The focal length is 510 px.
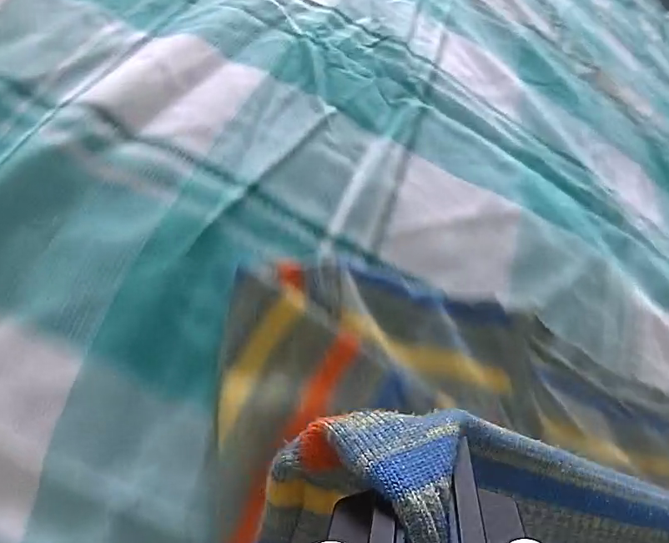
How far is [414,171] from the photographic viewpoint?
259 millimetres

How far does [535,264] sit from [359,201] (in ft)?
0.334

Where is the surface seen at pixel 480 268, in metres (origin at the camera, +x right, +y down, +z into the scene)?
(0.070, -0.002, 0.243)

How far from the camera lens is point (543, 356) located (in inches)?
8.99

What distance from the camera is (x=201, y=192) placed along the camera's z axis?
0.665 feet

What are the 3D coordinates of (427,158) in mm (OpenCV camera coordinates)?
(48, -61, 269)

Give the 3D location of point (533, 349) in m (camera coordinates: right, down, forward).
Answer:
(0.093, 0.036, 0.229)

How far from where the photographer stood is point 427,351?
0.208 meters

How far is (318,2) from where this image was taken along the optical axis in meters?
0.310

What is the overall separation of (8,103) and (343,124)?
165 millimetres

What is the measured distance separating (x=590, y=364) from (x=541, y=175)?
5.06 inches

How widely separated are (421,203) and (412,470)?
0.564 ft

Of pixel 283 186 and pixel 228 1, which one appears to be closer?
pixel 283 186

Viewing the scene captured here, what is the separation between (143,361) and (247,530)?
65 millimetres

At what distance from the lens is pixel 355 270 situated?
21.4cm

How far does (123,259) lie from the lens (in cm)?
17.8

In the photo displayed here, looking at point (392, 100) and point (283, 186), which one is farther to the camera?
point (392, 100)

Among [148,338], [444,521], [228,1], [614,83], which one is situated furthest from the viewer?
[614,83]

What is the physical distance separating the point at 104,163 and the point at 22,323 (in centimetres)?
7.1

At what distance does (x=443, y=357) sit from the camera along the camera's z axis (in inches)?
8.24

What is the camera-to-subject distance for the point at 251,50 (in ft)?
0.847

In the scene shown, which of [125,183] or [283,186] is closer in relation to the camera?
[125,183]

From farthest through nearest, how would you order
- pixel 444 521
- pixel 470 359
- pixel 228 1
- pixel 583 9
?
pixel 583 9
pixel 228 1
pixel 470 359
pixel 444 521
